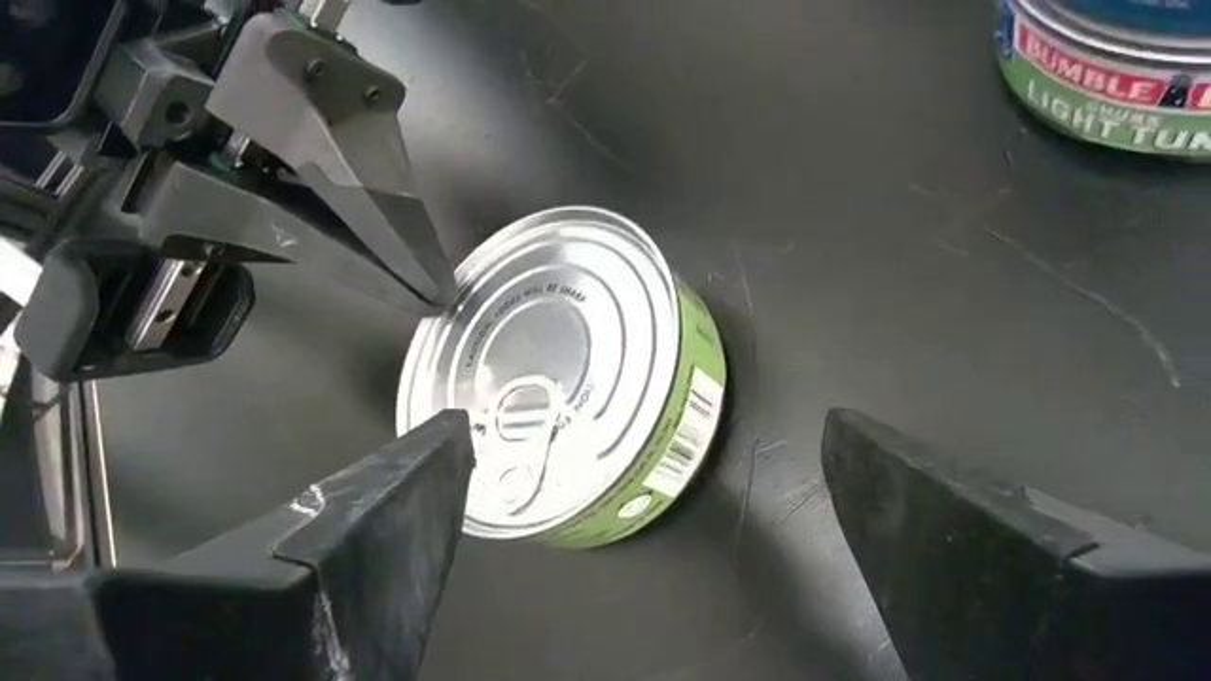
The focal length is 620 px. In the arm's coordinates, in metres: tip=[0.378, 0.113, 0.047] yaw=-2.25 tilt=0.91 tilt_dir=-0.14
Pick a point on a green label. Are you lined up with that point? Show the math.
Green label: at (636, 500)
Going straight down, the gripper lands at: (764, 477)
Offset right in the image ≈ -0.022 m
Offset up in the image ≈ -0.006 m
Image right, in the arm's axes = (cos(yaw), sin(yaw)) = (cos(-2.25), sin(-2.25)) = (-0.628, -0.778)
Image up, in the arm's axes = (-sin(yaw), cos(yaw)) = (0.778, -0.628)
Move = offset right · image right + offset up · image up = -0.022 · (-0.628, -0.778) + (-0.006) · (0.778, -0.628) = (0.009, 0.021) m
Target = tip + move = (0.378, 0.113) + (0.009, 0.021) = (0.387, 0.134) m
Length of the move = √(0.009² + 0.021²) = 0.023 m
Lined up (within 0.02 m)? 0.023 ≥ 0.02, so no
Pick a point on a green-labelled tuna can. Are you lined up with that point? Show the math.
Green-labelled tuna can: at (570, 349)
Going straight down, the gripper lands at: (764, 477)
Offset right in the image ≈ -0.032 m
Offset up in the image ≈ 0.028 m
Image right, in the arm's axes = (cos(yaw), sin(yaw)) = (cos(-2.25), sin(-2.25)) = (-0.628, -0.778)
Image up, in the arm's axes = (-sin(yaw), cos(yaw)) = (0.778, -0.628)
Move = offset right · image right + offset up · image up = -0.032 · (-0.628, -0.778) + 0.028 · (0.778, -0.628) = (0.042, 0.007) m
Target = tip + move = (0.378, 0.113) + (0.042, 0.007) = (0.420, 0.120) m
Length of the move = √(0.042² + 0.007²) = 0.043 m
Lined up (within 0.02 m)? 0.043 ≥ 0.02, so no
